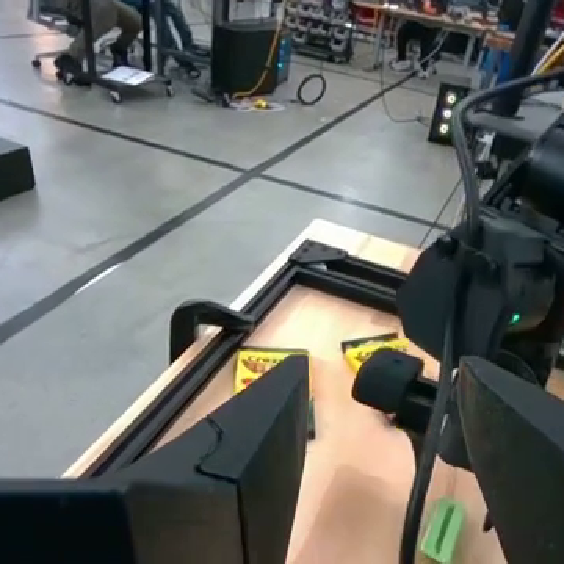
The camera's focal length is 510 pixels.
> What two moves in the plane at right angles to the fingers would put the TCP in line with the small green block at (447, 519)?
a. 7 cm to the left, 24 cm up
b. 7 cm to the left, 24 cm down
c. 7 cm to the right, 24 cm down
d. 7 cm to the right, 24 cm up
c
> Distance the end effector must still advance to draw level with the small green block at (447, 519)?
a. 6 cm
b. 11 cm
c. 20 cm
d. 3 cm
c
